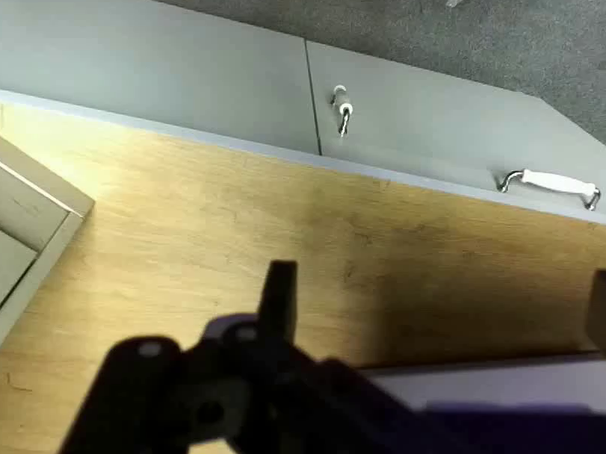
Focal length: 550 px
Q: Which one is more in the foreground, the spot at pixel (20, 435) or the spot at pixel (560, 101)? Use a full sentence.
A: In the comparison between the spot at pixel (20, 435) and the spot at pixel (560, 101), the closer to the camera is the spot at pixel (20, 435).
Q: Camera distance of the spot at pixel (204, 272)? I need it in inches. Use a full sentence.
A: The spot at pixel (204, 272) appears at a camera distance of 24.8 inches.
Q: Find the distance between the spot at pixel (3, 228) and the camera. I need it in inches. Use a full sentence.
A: The camera is separated from the spot at pixel (3, 228) by 18.6 inches.
